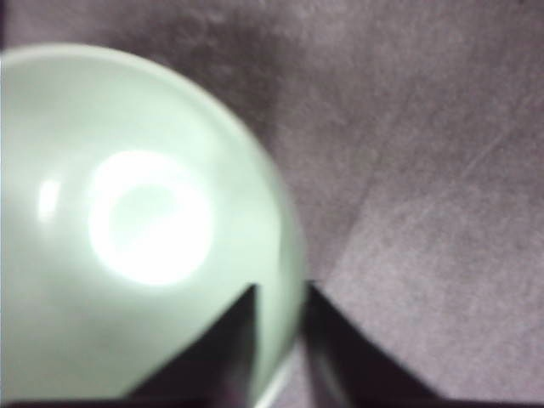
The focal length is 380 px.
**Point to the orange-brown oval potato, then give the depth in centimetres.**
Not in the image

